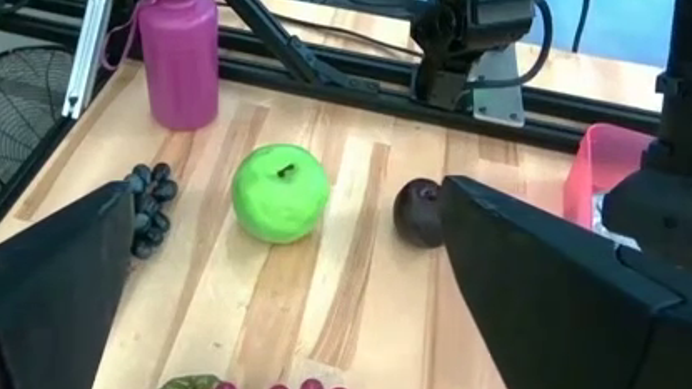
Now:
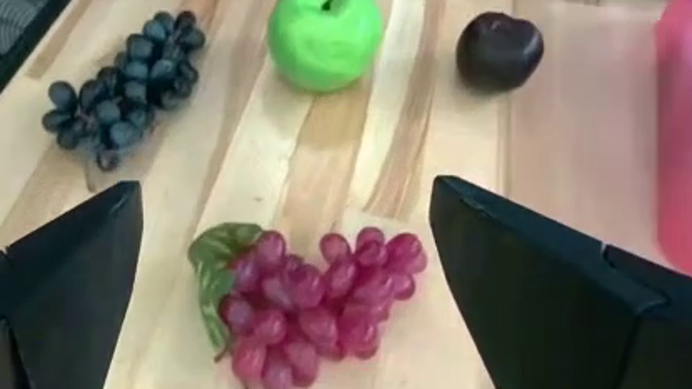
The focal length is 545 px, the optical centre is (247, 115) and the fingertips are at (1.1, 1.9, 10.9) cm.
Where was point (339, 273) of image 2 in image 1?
out of view
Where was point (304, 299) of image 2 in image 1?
out of view
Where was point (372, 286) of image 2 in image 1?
out of view
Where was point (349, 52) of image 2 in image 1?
[298, 216]
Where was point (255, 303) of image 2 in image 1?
out of view
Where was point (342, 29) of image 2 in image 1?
[293, 196]
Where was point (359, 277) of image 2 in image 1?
out of view
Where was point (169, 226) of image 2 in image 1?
[137, 369]
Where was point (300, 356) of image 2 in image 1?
out of view
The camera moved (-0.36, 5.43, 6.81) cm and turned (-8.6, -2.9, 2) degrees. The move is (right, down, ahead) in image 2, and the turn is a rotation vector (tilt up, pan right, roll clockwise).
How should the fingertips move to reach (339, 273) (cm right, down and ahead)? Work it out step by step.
Match in image 1: out of view, so can't triangulate
Estimated depth: about 27.5 cm
Right of the camera = (x - centre x) * depth / focal length = (339 - 247) * 27.5 / 545 = 4.6 cm
Down from the camera = (y - centre y) * depth / focal length = (273 - 115) * 27.5 / 545 = 8.0 cm
From the fingertips = (right, down, depth) - fingertips = (4.6, 8.0, 27.5) - (1.1, 1.9, 10.9) = (3.5, 6.1, 16.6) cm
Would the fingertips close on that exact spot? no
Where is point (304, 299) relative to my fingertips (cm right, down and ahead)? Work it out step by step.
Match in image 1: out of view, so can't triangulate
Estimated depth: about 26.6 cm
Right of the camera = (x - centre x) * depth / focal length = (304 - 247) * 26.6 / 545 = 2.8 cm
Down from the camera = (y - centre y) * depth / focal length = (299 - 115) * 26.6 / 545 = 9.0 cm
From the fingertips = (right, down, depth) - fingertips = (2.8, 9.0, 26.6) - (1.1, 1.9, 10.9) = (1.7, 7.1, 15.7) cm
Would the fingertips close on that exact spot? no
